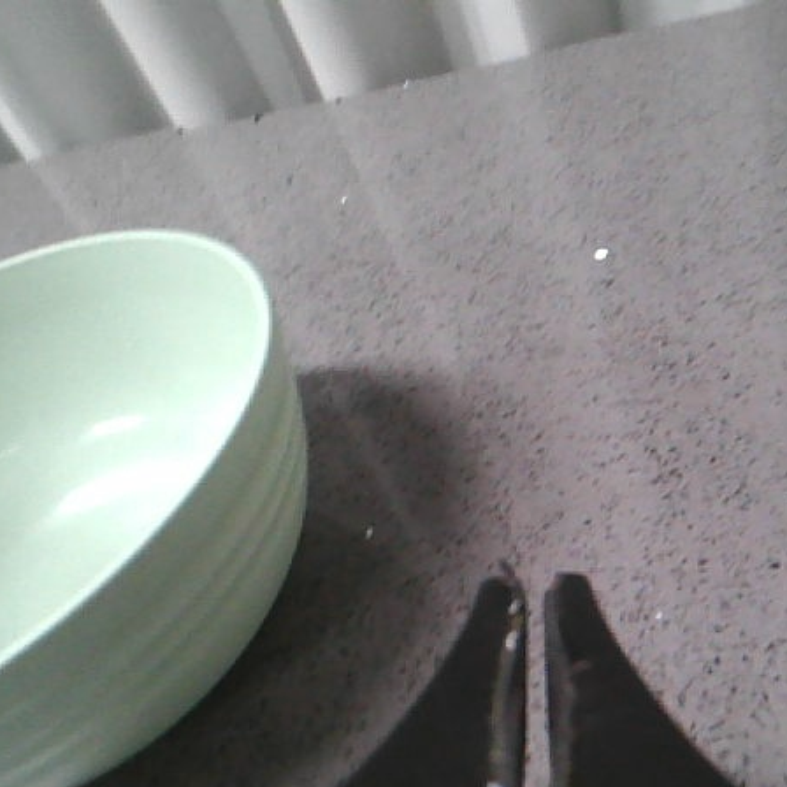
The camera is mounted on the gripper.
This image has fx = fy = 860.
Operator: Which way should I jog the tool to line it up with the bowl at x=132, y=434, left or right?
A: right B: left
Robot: B
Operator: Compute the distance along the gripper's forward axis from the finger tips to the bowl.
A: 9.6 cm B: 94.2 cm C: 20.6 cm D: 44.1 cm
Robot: C
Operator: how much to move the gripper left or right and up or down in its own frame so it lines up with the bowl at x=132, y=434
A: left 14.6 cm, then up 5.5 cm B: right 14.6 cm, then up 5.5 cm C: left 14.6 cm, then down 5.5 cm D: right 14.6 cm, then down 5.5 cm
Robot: C
